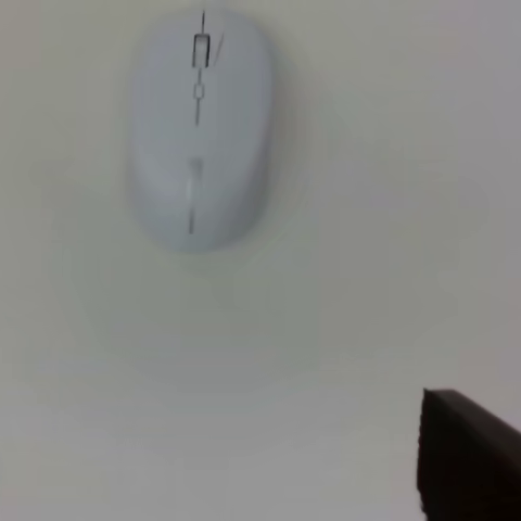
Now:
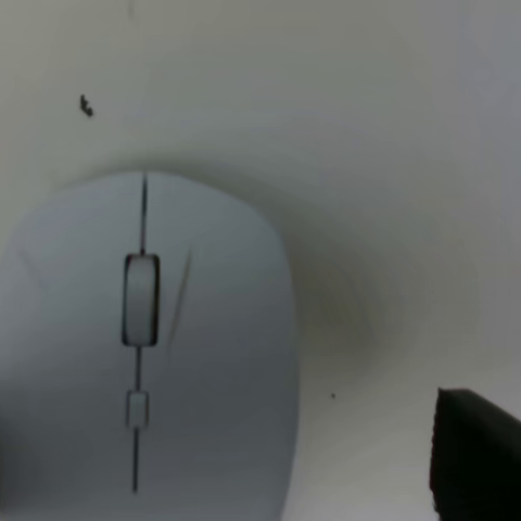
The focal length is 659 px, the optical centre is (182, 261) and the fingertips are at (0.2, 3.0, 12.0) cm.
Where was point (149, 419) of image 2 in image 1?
[204, 95]
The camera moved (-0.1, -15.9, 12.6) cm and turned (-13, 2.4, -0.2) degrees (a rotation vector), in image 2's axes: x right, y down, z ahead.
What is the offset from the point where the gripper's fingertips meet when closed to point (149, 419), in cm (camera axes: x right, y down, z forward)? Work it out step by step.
Match in image 1: (204, 95)
Lens distortion: small
With the camera's turn undone = (204, 95) rotated by (13, -2.4, 0.2) degrees = (178, -77)
Parallax in y = -77 - 419 = -496 px
Pixels from centre = -77 - 261 = -338 px
Depth = (focal length × move down - pixels from centre × move ahead) / parallax = (659 × (-15.9) - (-338) × 12.6) / (-496) = (-10478.1 - (-4258.8)) / (-496) = -6219.3 / (-496) = 12.5 cm
Right of the camera = (x - centre x) × depth / focal length = (149 - 182) × 12.5 / 659 = -0.6 cm
Down from the camera = (y - centre y) × depth / focal length = (419 - 261) × 12.5 / 659 = 3.0 cm
Offset = (right, down, depth) - fingertips = (-0.6, 3.0, 12.5) - (0.2, 3.0, 12.0) = (-0.8, 0.0, 0.5) cm
Would the fingertips close on that exact spot? maybe
